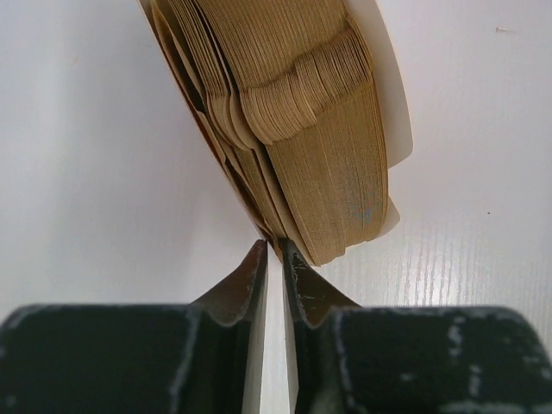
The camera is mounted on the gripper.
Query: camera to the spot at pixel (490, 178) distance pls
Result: 20.6 centimeters
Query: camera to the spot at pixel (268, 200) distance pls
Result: 12.8 centimeters
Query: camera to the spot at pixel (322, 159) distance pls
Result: 12.4 centimeters
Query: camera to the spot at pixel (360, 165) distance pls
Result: 13.0 centimeters
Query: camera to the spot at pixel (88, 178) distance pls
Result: 22.0 centimeters
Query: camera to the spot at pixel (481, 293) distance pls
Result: 20.6 centimeters
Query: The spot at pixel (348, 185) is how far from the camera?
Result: 13.4 centimeters
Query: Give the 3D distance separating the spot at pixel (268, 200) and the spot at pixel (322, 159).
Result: 2.5 centimeters
